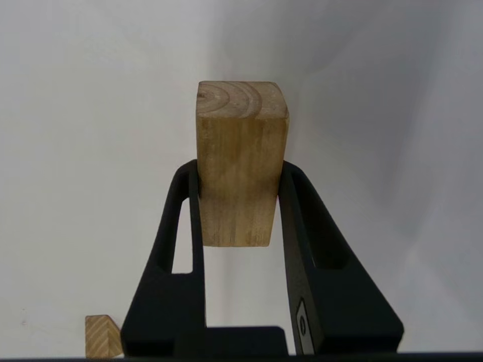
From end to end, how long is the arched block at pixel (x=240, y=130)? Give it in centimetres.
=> roughly 6.3 centimetres
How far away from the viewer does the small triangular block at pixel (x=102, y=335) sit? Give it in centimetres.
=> roughly 27.5 centimetres
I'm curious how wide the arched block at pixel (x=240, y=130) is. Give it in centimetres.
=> roughly 2.9 centimetres
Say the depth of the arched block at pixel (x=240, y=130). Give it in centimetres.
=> roughly 10.2 centimetres
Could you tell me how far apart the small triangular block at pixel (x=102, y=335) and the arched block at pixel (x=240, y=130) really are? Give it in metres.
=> roughly 0.249 metres
